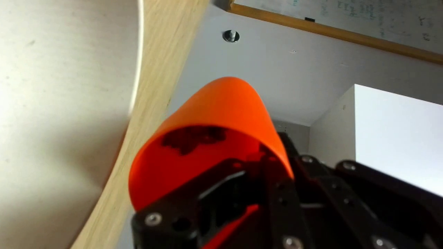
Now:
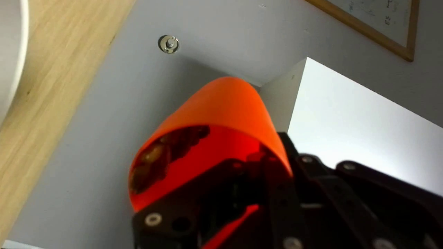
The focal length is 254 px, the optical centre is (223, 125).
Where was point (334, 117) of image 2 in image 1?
[404, 139]
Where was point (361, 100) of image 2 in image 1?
[430, 116]
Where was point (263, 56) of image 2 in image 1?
[305, 96]
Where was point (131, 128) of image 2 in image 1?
hidden
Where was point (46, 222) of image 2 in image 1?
out of view
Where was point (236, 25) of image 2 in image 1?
[272, 73]
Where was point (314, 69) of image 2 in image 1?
[365, 94]
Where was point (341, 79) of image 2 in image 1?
[398, 99]
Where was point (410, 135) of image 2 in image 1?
out of view
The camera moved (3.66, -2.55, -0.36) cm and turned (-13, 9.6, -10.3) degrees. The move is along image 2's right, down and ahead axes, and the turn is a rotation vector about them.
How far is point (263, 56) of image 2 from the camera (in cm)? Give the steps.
Same point in image 1: (305, 96)
Lens distortion: small
Without the rotation = (305, 96) rotated by (13, -9.6, 10.3) degrees = (272, 50)
Parallax in x = 272 - 263 = 9 px, too small to triangulate
Depth ≈ 110.4 cm
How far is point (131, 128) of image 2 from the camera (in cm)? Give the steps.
Same point in image 1: hidden, so can't triangulate
Depth ≈ 86.8 cm
